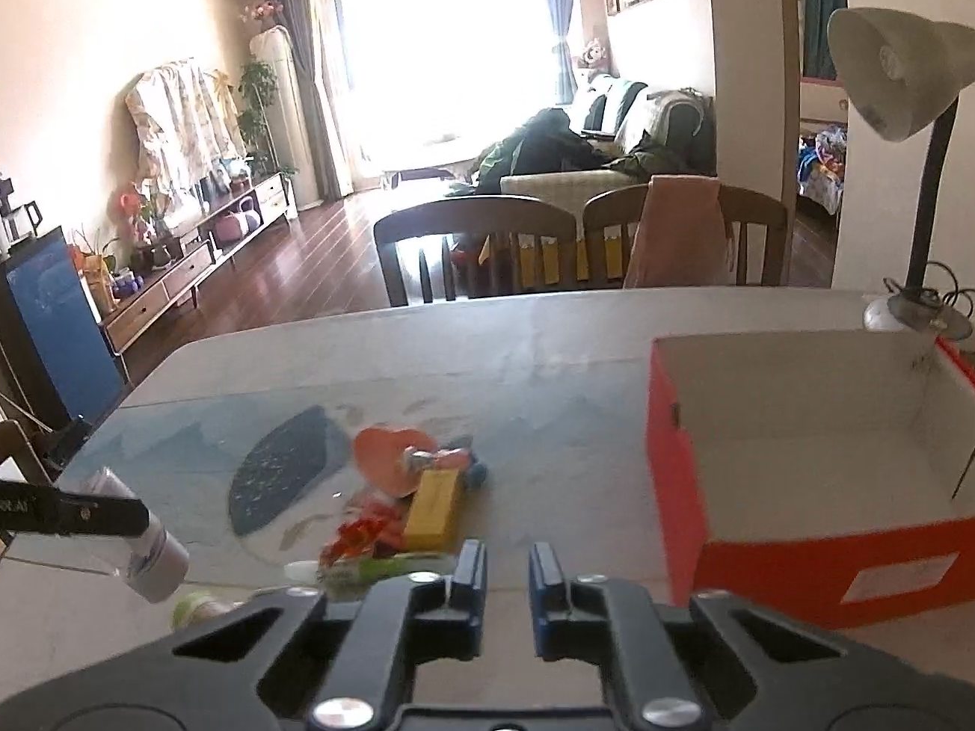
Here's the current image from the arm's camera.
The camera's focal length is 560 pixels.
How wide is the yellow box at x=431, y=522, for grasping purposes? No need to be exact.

approximately 35 millimetres

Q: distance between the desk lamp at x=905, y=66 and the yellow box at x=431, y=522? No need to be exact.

approximately 538 millimetres

